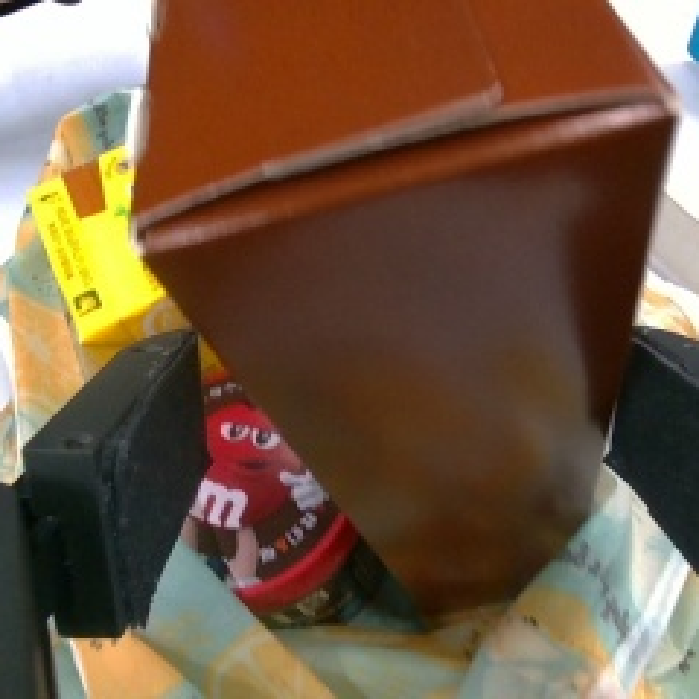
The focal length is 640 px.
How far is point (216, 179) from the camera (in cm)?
6.2
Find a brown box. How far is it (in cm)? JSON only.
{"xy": [400, 170], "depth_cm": 6.0}
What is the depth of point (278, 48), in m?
0.070
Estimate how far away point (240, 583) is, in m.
0.151
